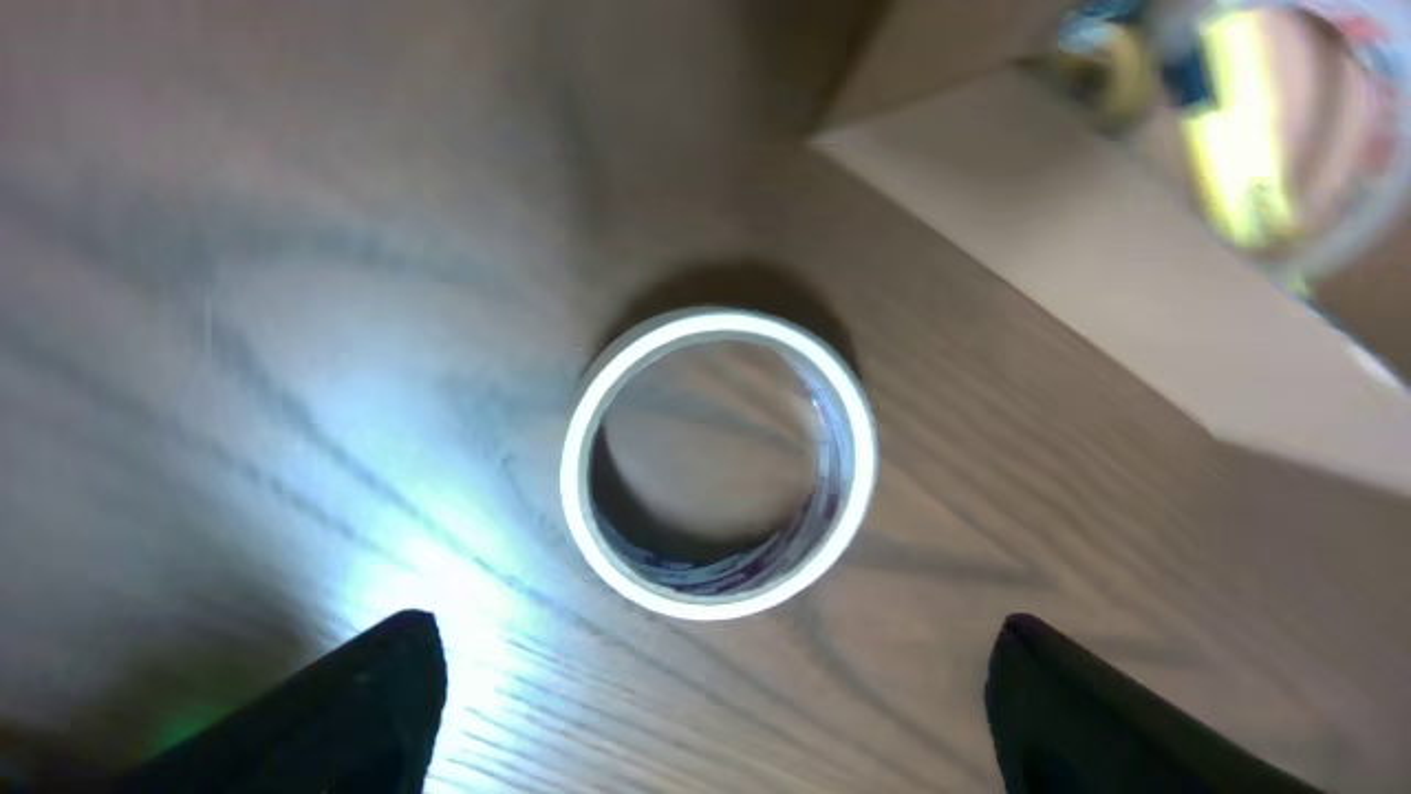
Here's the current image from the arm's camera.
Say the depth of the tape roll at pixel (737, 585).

It's about 21.7 cm away.

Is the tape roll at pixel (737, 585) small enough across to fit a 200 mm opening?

Yes.

